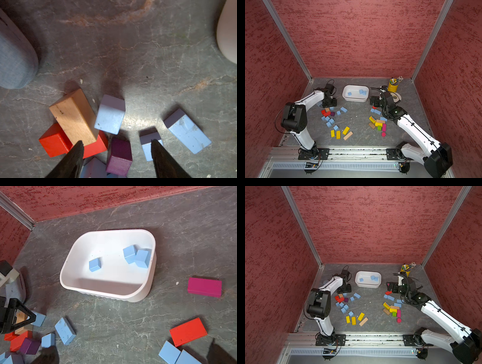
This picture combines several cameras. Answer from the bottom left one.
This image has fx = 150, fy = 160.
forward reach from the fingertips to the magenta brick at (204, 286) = 7.8 inches
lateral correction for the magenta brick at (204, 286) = right
